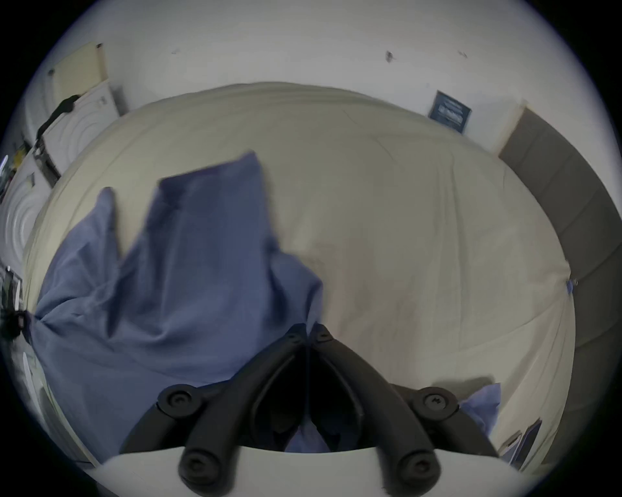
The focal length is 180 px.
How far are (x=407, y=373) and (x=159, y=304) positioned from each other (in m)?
0.198

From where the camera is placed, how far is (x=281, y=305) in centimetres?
12.3

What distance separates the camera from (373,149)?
236 mm

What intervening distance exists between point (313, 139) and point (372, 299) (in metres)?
0.226

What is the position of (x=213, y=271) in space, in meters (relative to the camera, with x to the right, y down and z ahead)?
(-0.074, 0.017, 0.125)

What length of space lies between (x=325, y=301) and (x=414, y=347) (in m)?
0.080

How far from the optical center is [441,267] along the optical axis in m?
0.148

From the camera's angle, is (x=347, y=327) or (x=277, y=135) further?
(x=277, y=135)

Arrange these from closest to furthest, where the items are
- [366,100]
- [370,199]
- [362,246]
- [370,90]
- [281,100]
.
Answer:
[362,246] → [370,199] → [281,100] → [366,100] → [370,90]

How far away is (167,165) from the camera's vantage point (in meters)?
0.198

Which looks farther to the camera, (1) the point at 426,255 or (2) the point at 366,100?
(2) the point at 366,100

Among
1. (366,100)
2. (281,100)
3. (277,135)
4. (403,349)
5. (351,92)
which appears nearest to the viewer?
(403,349)

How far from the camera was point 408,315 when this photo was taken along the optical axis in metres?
0.126

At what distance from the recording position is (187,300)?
0.369ft

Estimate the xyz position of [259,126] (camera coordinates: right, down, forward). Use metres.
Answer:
(-0.085, -0.203, 0.255)

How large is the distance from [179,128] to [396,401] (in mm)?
489

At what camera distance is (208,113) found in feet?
1.005

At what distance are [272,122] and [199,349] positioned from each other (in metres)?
0.332

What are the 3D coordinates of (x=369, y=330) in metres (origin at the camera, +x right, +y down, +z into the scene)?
(0.042, 0.059, 0.121)

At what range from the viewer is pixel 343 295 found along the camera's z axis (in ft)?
0.434

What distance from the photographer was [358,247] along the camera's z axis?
15.2 cm

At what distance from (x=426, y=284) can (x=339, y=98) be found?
20.00 inches

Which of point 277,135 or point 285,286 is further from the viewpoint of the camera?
point 277,135
